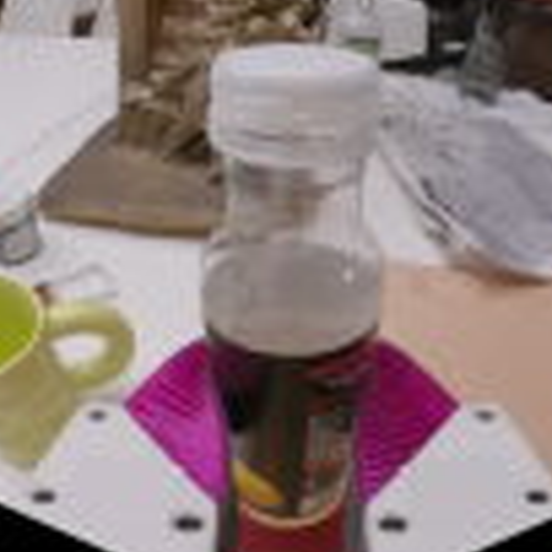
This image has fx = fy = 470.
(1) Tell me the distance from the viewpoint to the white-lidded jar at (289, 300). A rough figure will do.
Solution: 0.10 metres.
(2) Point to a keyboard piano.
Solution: Not found.
